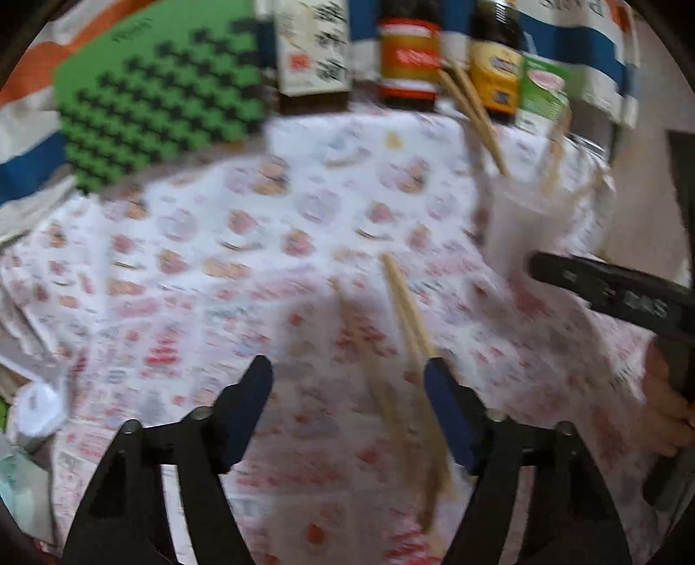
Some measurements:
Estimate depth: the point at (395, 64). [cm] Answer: 18.2 centimetres.
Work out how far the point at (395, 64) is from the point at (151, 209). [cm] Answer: 26.2 centimetres.
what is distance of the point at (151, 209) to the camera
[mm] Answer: 185 millimetres.
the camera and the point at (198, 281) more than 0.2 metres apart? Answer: Yes.
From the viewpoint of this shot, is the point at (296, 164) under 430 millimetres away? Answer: Yes.
